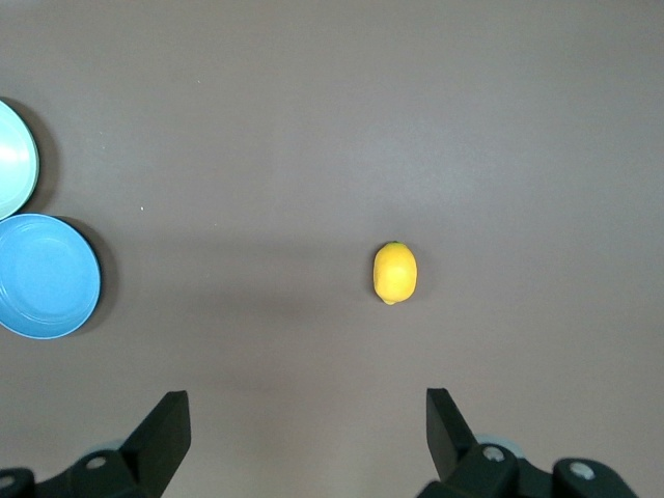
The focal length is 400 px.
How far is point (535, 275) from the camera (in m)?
0.607
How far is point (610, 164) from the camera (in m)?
0.580
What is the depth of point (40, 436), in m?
0.679
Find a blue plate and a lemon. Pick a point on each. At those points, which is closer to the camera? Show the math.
Blue plate: pixel (49, 267), depth: about 62.9 cm
Lemon: pixel (395, 267), depth: about 55.6 cm
Comparison: 55.6 < 62.9
Closer to the camera: lemon
